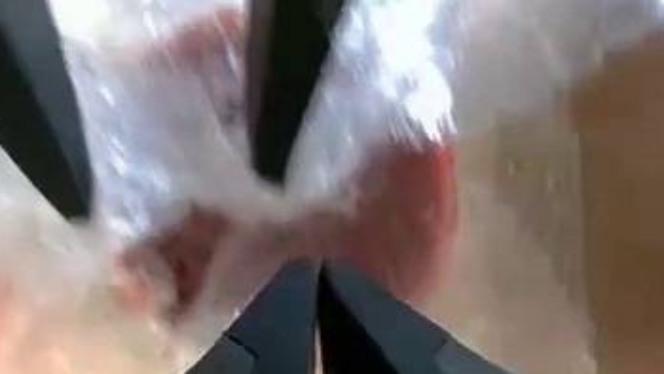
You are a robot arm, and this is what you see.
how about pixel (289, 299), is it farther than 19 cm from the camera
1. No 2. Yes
1. No
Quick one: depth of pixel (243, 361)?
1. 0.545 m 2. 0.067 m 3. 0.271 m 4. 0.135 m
2. 0.067 m
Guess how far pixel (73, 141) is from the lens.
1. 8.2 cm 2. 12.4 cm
1. 8.2 cm
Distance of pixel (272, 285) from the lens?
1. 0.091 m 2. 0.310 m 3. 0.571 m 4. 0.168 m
1. 0.091 m
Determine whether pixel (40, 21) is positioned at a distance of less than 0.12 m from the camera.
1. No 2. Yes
2. Yes
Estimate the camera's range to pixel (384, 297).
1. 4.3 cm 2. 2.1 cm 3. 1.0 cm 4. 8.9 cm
4. 8.9 cm
